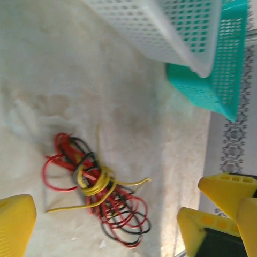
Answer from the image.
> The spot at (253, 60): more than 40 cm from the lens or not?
yes
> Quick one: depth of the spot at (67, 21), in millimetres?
238 mm
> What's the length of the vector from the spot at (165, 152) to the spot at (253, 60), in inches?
21.5 in
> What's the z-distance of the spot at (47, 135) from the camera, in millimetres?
228 mm
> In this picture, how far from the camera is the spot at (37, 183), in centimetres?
22.2 cm
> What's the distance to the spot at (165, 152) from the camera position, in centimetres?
45.8 cm
